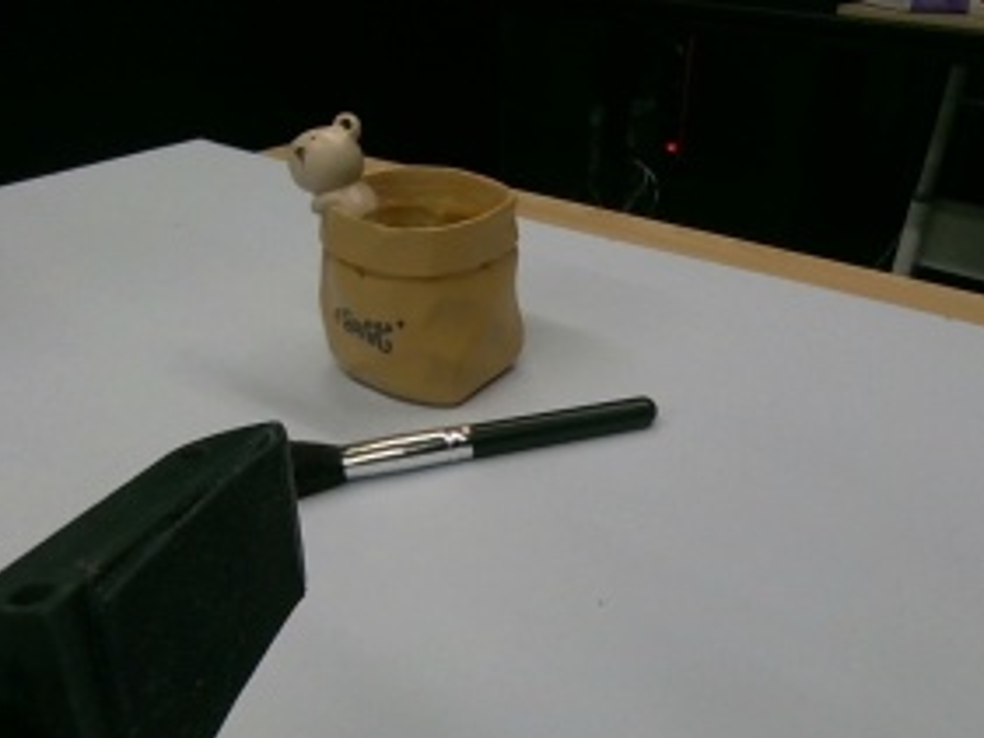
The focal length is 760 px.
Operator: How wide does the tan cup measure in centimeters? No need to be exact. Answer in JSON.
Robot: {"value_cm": 7}
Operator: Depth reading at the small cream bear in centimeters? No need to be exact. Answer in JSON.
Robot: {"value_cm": 27}
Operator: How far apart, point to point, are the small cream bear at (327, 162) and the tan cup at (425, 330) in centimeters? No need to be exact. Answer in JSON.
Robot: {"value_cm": 7}
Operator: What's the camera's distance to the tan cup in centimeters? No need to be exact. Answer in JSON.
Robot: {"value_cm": 29}
